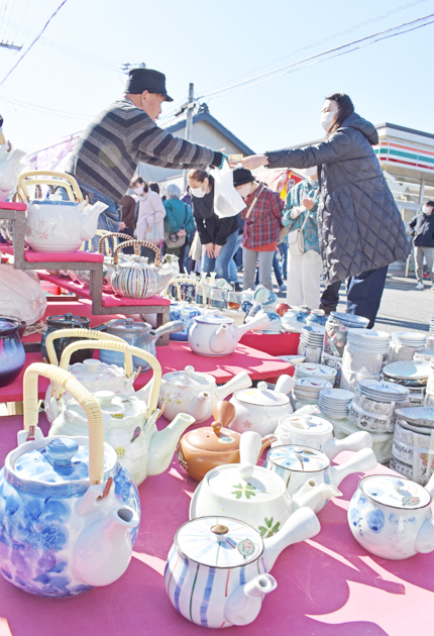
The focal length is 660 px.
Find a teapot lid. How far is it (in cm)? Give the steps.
Pixel: (55, 462)
Edge pixels: (12, 466), (105, 456)
Span in pixels = sqrt((105 - 12)^2 + (466 - 456)^2) = 94 px
Physical span ≈ 10.2 cm
Depth = focal length * physical span / span in pixels = 660 * 10.2 / 94 = 71.6 cm
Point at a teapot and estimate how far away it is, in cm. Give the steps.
Pixel: (253, 492)
Edge pixels: (197, 488), (339, 494)
Span in pixels = sqrt((339 - 197)^2 + (494 - 488)^2) = 142 px
Physical span ≈ 17.4 cm
Depth = focal length * physical span / span in pixels = 660 * 17.4 / 142 = 80.9 cm
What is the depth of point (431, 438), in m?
1.11
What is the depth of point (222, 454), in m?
0.91
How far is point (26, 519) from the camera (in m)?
0.69
